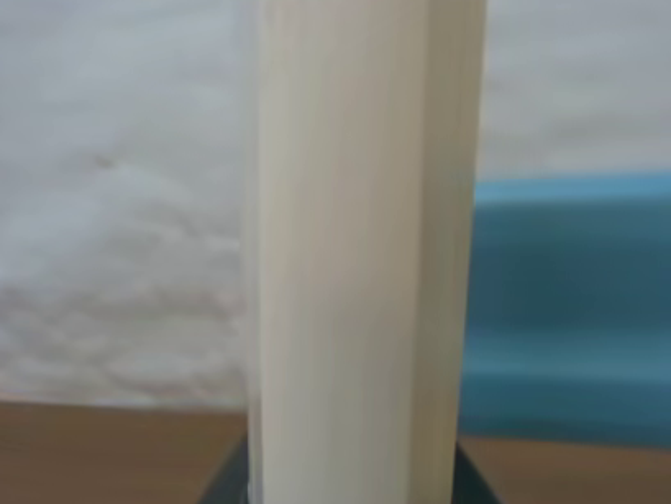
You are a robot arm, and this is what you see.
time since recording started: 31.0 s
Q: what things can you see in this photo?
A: a pale upright column-like object, a rough white wall, a blue object, a brown surface, dark gripper tips
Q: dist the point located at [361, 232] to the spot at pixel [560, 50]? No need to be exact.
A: About 15 in.
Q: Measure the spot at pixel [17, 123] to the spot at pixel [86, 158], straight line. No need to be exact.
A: About 3 in.
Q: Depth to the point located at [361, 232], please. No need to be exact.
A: About 2 in.
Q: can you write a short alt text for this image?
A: a blurry close-up of a pale upright object in front of a rough white wall and something blue.
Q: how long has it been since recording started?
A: it's been 31.0 s since recording started.
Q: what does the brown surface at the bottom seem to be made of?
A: it looks like wood, though it's pretty blurry.
